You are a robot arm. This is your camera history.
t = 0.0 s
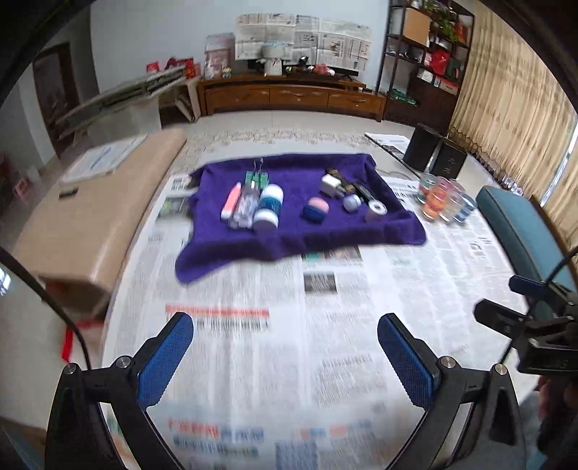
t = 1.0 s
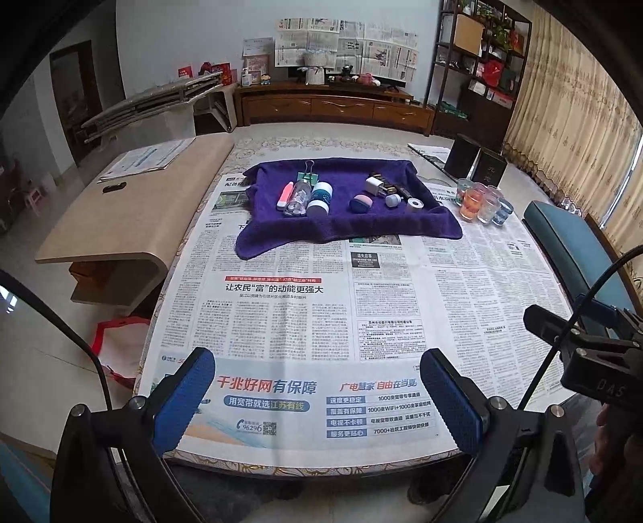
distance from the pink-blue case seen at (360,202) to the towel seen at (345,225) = 70 millimetres
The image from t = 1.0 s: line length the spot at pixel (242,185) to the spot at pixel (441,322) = 455 millimetres
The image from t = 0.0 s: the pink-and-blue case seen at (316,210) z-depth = 332 millimetres
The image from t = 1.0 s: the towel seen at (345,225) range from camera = 370 millimetres
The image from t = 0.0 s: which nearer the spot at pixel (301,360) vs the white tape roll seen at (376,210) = the spot at pixel (301,360)
